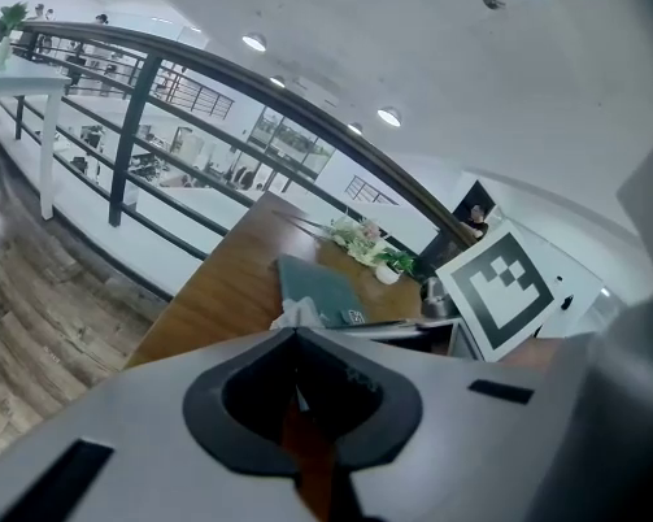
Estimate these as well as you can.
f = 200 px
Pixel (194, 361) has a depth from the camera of 0.066 metres.
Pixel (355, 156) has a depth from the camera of 0.591 metres.
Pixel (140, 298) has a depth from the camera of 0.642 metres.
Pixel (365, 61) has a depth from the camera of 2.630 metres.
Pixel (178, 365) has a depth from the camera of 0.061 metres.
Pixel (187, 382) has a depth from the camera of 0.053 metres.
